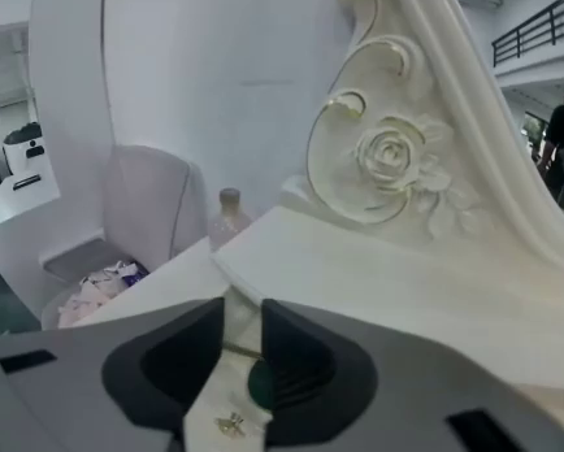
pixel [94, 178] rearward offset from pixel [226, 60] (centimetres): 25.7
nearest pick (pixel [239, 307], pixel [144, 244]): pixel [239, 307]
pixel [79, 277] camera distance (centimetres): 47.6
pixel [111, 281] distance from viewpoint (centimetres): 48.3
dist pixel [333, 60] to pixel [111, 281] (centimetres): 77.9
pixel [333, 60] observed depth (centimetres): 18.2
